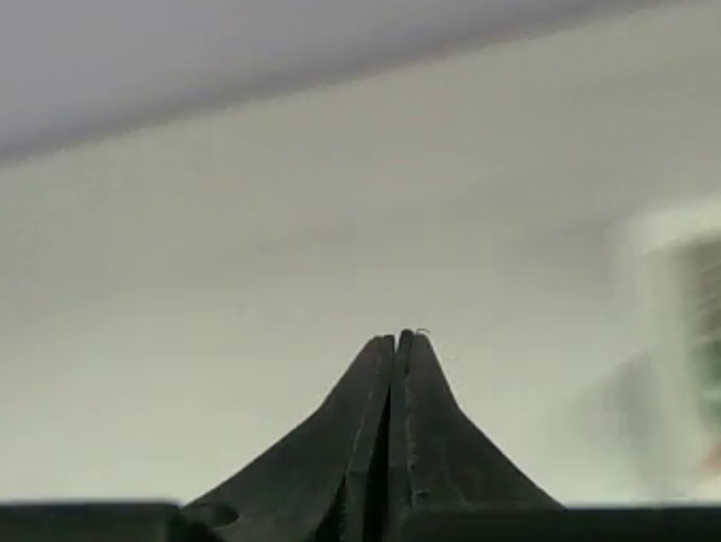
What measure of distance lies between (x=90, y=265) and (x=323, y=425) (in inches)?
17.10

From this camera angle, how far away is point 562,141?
445 mm

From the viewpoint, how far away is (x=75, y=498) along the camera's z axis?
0.438 metres

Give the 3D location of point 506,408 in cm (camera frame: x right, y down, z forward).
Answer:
(6.7, 6.3, 38.4)

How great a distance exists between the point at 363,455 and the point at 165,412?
368 mm

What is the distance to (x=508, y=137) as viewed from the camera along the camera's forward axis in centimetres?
45.7

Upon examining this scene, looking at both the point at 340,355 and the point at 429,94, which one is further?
the point at 429,94

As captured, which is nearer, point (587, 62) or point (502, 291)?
point (502, 291)

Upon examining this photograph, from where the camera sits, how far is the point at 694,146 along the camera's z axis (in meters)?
0.417

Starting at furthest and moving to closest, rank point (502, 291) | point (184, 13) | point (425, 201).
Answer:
point (184, 13) > point (425, 201) > point (502, 291)

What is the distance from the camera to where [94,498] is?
43.3cm

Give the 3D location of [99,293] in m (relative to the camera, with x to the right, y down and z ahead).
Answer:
(-0.149, 0.012, 0.497)

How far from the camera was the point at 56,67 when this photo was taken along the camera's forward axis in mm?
520

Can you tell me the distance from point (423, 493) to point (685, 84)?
413mm

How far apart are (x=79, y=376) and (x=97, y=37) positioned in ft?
0.642

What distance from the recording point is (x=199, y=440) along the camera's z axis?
428mm

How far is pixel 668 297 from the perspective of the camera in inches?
9.88

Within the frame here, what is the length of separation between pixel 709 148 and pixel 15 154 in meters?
0.445

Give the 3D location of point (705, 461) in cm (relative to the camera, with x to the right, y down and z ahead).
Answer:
(9.5, 5.3, 22.6)

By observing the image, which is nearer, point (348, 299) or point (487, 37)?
point (348, 299)

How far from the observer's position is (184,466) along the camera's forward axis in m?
0.425

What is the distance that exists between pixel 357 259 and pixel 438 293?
0.051m

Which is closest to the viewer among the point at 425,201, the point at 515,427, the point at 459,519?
the point at 459,519
